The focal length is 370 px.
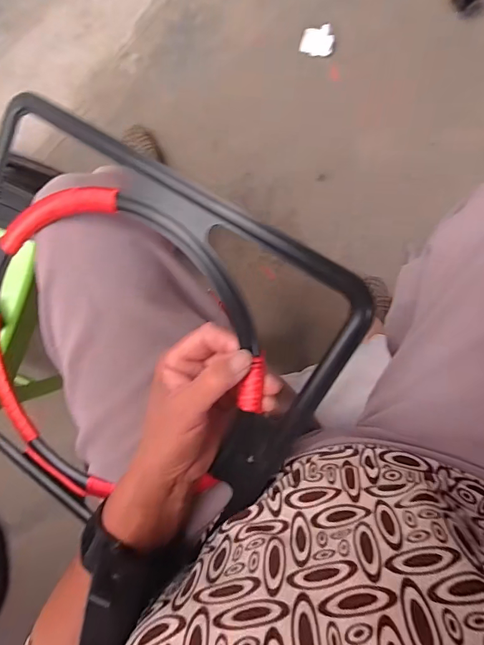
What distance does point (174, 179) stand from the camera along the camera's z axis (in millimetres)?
249

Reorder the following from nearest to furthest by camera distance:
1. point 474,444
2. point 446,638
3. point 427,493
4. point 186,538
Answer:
point 446,638 < point 427,493 < point 186,538 < point 474,444

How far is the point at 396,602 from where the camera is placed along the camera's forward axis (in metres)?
0.221

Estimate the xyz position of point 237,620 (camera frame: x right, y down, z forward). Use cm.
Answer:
(-0.1, 16.3, 23.5)

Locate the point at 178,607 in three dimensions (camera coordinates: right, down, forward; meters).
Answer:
(-0.038, 0.169, 0.256)

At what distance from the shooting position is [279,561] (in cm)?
26.3

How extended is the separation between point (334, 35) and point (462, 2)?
28.9cm

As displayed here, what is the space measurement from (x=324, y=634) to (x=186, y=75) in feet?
2.944

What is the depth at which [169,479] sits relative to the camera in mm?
283

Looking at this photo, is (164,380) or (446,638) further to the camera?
(164,380)

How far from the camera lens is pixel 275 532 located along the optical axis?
287 mm

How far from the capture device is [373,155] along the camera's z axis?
0.754 metres

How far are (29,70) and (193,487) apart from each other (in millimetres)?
944

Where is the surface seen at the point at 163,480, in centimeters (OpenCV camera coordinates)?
(-5.4, 10.6, 28.0)

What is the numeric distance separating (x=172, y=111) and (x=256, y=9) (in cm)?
28.8

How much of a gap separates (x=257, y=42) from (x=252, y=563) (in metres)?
0.900

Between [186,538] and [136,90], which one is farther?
[136,90]

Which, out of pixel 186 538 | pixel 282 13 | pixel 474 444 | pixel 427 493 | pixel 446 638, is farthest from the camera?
pixel 282 13

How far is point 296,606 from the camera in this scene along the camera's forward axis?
0.763 feet

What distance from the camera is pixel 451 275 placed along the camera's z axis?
0.395 m

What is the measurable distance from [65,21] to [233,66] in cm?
39.0

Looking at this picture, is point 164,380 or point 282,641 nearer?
point 282,641

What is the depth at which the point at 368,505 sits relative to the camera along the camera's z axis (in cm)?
28.6
